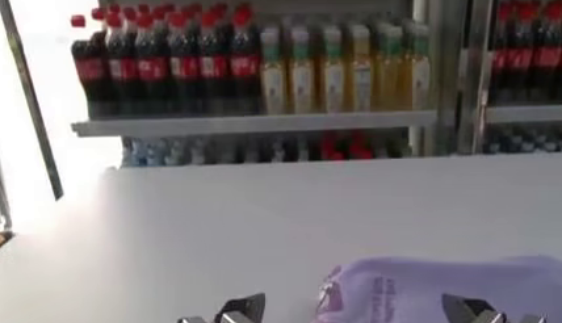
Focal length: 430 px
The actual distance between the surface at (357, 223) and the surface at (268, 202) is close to 105 millimetres.
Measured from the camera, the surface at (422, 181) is 500 millimetres away.
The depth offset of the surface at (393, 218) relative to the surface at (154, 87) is -671 millimetres.
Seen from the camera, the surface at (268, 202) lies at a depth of 470 millimetres.
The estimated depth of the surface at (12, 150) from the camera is 1889 millimetres.
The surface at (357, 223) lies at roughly 416 millimetres from the camera.
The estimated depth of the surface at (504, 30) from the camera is 1026 millimetres.
